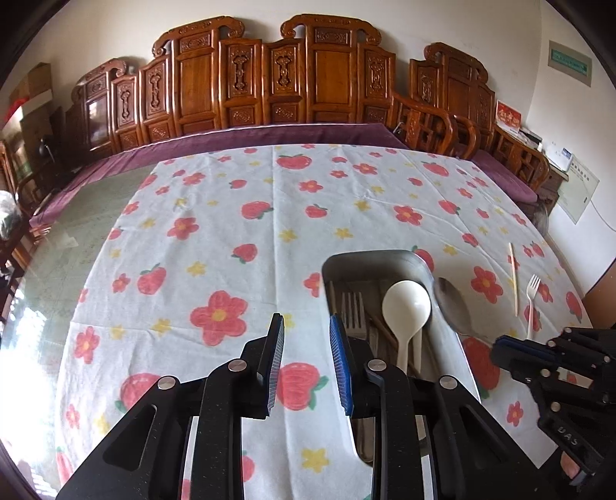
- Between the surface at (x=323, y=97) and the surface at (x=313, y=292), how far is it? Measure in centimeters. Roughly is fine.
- Around 113 centimeters, point to point.
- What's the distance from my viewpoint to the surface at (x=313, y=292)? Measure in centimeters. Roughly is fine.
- It's roughly 28 centimeters from the lens.
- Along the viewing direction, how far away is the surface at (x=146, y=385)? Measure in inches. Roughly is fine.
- 7 inches or so.
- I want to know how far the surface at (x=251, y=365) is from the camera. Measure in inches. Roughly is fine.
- Roughly 3 inches.
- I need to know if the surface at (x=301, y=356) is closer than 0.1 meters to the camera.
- no
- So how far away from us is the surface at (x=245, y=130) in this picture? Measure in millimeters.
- Somewhere near 974 millimeters.
